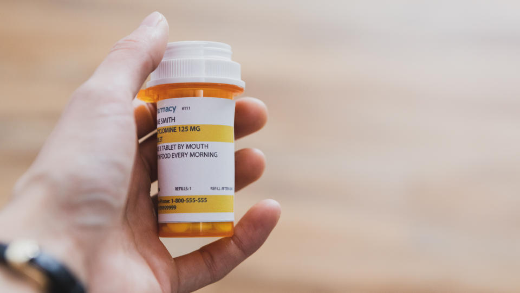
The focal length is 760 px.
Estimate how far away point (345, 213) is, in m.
0.44
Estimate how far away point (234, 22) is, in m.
0.46
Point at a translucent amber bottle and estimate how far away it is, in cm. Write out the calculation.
Location: (196, 138)
Endpoints: (194, 42), (196, 236)
Apparent size = √((196 - 194)² + (236 - 42)²) = 194 px
Physical size ≈ 8.3 cm
Distance = focal length × physical size / apparent size = 760 × 8.3 / 194 = 32.5 cm
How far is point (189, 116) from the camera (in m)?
0.32
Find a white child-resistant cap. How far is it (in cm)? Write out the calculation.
Location: (197, 64)
Endpoints: (157, 67), (239, 64)
Apparent size = √((239 - 157)² + (67 - 64)²) = 82 px
Physical size ≈ 3.6 cm
Distance = focal length × physical size / apparent size = 760 × 3.6 / 82 = 33.4 cm
